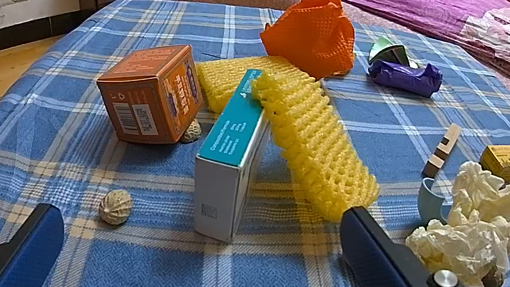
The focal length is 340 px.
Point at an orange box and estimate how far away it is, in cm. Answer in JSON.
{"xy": [149, 94], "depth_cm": 18.7}
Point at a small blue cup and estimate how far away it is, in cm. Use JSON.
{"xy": [430, 200], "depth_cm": 14.8}
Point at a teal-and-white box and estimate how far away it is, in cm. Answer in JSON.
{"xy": [228, 168], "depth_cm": 13.1}
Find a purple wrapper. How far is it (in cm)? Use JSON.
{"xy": [404, 76], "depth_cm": 28.5}
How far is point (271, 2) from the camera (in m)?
1.148
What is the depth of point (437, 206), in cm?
14.4
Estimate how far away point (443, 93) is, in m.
0.299
